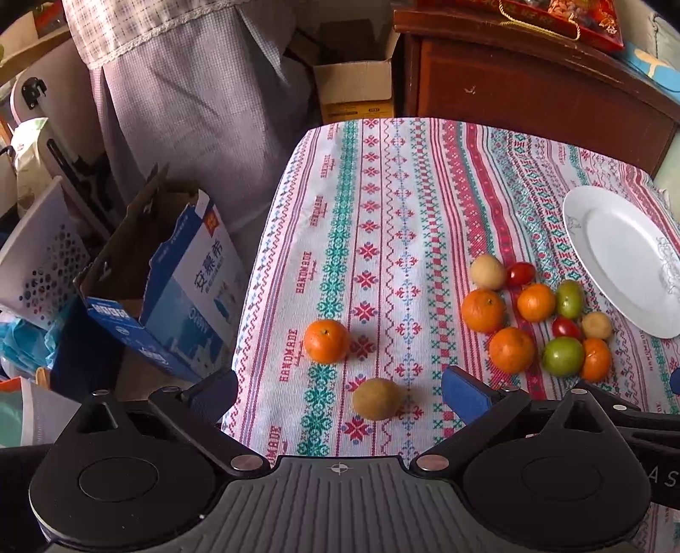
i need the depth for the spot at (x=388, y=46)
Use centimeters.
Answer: 44.7 cm.
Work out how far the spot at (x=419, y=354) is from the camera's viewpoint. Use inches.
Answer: 8.2 in.
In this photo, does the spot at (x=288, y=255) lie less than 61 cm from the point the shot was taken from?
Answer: Yes.
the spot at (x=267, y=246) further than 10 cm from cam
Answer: Yes.
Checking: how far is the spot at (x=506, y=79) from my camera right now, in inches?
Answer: 11.1 in.
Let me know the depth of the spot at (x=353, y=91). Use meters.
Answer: 0.441 m.
